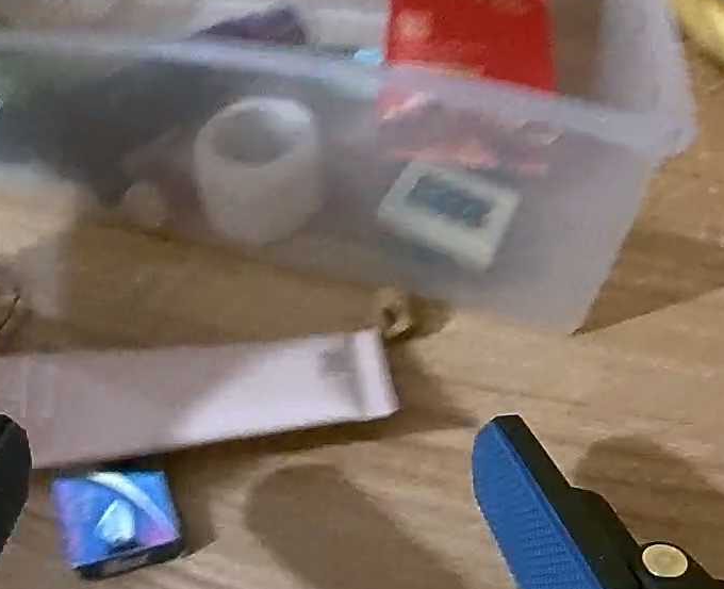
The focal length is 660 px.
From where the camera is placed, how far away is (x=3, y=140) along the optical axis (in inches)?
7.09

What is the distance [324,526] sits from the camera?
0.144 m

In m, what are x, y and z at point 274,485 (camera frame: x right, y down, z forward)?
(-0.020, 0.045, 0.151)

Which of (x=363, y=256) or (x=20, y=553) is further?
(x=363, y=256)

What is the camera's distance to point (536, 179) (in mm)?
134

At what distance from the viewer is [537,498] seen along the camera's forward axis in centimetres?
9.3

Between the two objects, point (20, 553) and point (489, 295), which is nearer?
point (20, 553)

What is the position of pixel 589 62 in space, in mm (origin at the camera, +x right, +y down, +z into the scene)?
(98, -94, 251)

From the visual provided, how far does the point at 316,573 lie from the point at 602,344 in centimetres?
9.6

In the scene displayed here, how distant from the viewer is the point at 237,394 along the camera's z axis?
0.483ft

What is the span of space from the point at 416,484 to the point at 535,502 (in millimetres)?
60

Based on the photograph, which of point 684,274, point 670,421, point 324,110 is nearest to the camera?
point 324,110

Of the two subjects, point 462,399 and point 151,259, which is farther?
point 151,259

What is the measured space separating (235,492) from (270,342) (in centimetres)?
3.7

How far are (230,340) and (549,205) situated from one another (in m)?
0.091

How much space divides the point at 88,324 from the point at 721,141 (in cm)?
23.5

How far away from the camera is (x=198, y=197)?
17.6 cm

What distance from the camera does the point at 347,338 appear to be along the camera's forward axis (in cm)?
16.0

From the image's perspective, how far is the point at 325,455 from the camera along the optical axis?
0.155 metres

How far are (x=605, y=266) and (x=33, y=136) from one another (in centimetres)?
16.2

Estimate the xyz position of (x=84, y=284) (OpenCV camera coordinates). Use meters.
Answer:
(-0.084, -0.002, 0.187)

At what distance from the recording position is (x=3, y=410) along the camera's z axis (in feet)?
0.475

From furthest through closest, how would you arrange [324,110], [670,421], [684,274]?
[684,274], [670,421], [324,110]
